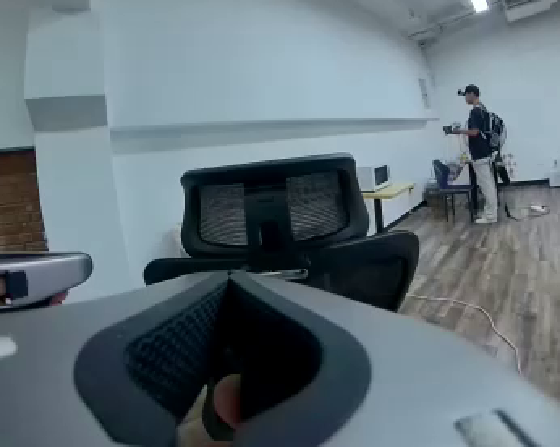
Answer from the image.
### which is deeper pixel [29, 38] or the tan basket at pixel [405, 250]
can't see any tan basket

### Based on this photo, what's the distance between pixel [355, 149] and the chair at pixel [274, 209], in mm? Just the number.
2673

